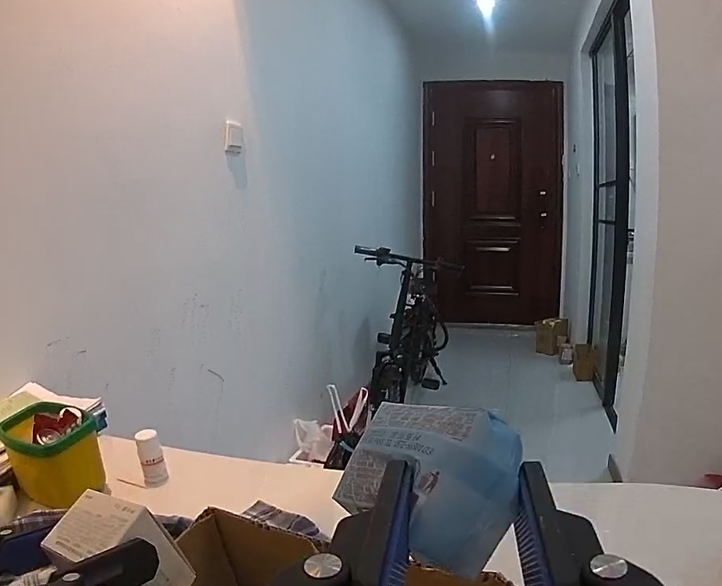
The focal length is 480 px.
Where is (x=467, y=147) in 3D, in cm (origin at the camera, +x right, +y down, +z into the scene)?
(86.6, -125.8, 391.8)

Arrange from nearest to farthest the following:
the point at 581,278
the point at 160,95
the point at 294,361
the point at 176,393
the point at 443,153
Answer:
the point at 160,95, the point at 176,393, the point at 294,361, the point at 581,278, the point at 443,153

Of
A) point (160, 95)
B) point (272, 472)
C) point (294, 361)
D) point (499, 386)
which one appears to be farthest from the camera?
point (499, 386)

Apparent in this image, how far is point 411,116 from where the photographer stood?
3.597 m

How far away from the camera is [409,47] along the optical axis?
136.36 inches

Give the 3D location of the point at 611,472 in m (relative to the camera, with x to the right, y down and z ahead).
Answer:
(0.998, 0.720, 1.659)

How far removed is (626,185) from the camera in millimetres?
2126

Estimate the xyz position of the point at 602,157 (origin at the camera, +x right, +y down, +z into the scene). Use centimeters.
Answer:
(140.0, -85.6, 255.3)

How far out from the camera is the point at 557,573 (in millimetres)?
69

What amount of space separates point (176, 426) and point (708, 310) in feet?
5.206

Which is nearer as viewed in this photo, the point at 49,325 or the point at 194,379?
the point at 49,325

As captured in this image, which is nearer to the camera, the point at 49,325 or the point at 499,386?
the point at 49,325

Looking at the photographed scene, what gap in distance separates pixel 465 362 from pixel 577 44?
8.033ft

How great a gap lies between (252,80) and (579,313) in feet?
8.709

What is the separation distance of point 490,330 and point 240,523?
390.0 centimetres

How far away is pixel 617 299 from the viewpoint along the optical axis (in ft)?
7.499

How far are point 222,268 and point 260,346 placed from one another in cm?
33.0

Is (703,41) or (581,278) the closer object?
(703,41)

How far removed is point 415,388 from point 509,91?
2.697 metres

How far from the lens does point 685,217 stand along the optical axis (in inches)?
47.76

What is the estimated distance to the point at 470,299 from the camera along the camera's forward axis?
411.0cm

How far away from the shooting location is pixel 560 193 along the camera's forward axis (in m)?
3.731

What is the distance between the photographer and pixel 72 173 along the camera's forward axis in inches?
32.13
